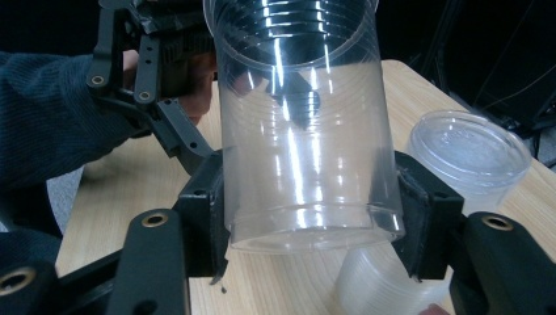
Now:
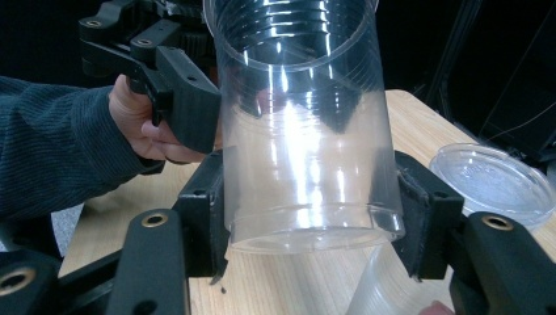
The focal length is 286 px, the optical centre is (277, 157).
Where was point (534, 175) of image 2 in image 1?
[511, 139]
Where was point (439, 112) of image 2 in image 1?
[435, 83]
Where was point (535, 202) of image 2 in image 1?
[510, 164]
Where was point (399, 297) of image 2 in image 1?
[384, 261]
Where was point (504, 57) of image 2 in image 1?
[502, 22]
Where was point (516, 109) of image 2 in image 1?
[512, 77]
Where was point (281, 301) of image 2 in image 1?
[275, 270]
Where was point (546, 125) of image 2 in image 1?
[541, 92]
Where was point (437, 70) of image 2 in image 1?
[433, 38]
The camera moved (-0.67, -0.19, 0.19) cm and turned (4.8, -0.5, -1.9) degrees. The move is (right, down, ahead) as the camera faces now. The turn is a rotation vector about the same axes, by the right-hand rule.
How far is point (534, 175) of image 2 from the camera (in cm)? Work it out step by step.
Match in image 1: (511, 139)
Lens distortion: small
With the camera's turn undone = (511, 139) rotated by (-4.8, 0.5, 1.9) degrees = (515, 171)
Disparity in x = 515 - 534 = -19 px
Pixels from centre = 515 - 277 = 238 px
Depth = (focal length * move right - pixels from centre * move ahead) / disparity = (286 * (-0.67) - 238 * 0.19) / (-19) = (-191.62 - 45.22) / (-19) = -236.84 / (-19) = 12.5 cm
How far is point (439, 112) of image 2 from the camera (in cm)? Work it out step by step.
Match in image 1: (435, 83)
Lens distortion: small
With the camera's turn undone = (435, 83) rotated by (-4.8, 0.5, 1.9) degrees = (437, 113)
Disparity in x = 437 - 439 = -2 px, too small to triangulate
Estimated depth ~ 141.7 cm
